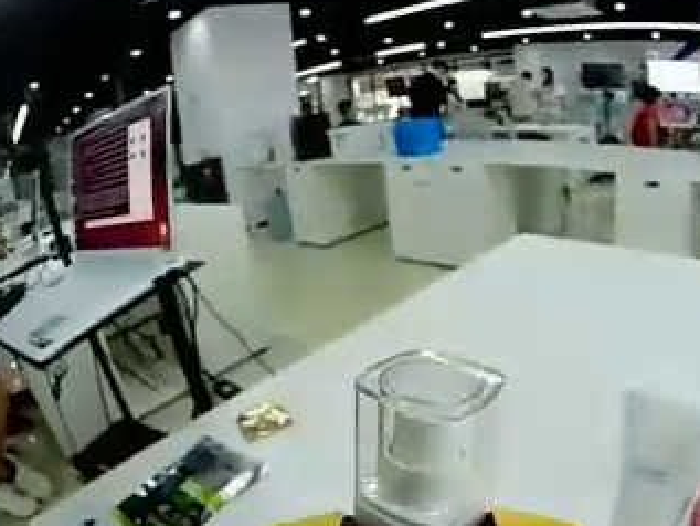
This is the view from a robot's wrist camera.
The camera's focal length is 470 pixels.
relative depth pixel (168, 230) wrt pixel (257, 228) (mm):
-4193
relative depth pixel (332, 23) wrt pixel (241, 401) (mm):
4822
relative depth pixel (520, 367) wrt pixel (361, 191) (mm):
-3440
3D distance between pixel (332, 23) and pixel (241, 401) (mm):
5812
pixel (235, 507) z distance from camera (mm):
418
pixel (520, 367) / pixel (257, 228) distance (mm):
4411
